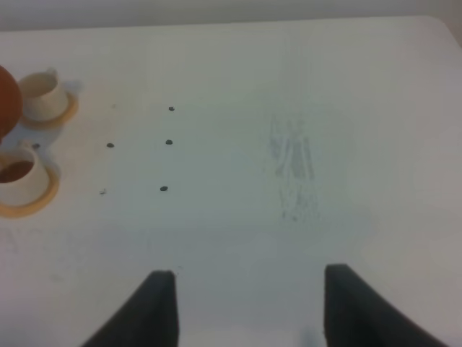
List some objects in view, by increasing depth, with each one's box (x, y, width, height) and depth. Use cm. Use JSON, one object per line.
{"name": "white cup", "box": [0, 142, 50, 65], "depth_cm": 41.7}
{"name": "round wooden coaster", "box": [0, 167, 59, 51], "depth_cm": 43.6}
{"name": "white cup", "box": [18, 68, 51, 53], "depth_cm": 50.0}
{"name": "round wooden coaster", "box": [19, 93, 60, 37], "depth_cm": 54.5}

